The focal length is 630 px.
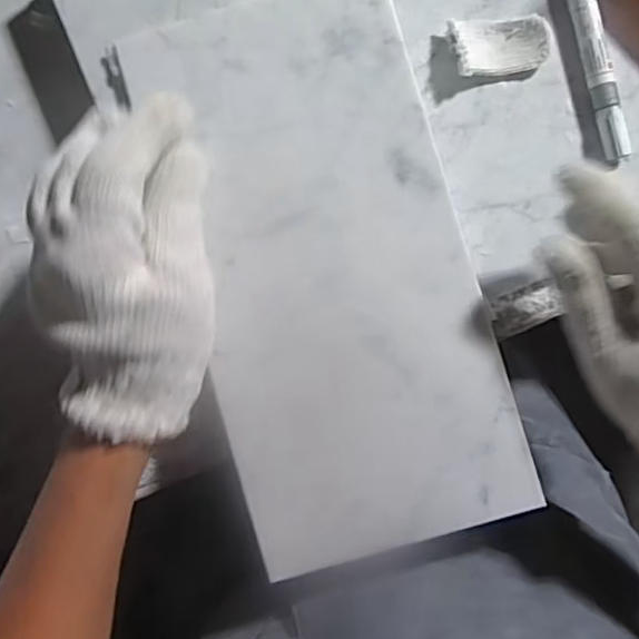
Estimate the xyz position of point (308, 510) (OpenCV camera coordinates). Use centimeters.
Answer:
(-0.5, 9.9, 34.3)

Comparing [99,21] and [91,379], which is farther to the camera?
[99,21]

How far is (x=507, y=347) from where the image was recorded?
47.4 centimetres

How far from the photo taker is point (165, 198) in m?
0.263

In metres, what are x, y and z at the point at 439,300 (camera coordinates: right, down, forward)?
(0.065, -0.012, 0.338)

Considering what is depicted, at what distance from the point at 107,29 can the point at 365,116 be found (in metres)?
0.152

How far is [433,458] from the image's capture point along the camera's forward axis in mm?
343

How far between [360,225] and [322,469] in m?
0.132

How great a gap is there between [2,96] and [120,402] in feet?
0.791

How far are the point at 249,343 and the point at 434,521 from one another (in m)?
0.136

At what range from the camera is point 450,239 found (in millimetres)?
332

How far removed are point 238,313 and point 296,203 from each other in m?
0.067

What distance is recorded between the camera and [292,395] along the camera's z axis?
1.131ft

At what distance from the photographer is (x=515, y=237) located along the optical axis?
0.385 metres

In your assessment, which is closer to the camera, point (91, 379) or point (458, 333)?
point (91, 379)

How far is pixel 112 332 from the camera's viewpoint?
0.258 m

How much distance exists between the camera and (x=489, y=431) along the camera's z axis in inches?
13.29

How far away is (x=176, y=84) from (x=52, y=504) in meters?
0.218

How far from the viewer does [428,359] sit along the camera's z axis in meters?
0.341

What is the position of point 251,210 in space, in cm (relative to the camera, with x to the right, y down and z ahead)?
(-3.7, -6.0, 33.6)
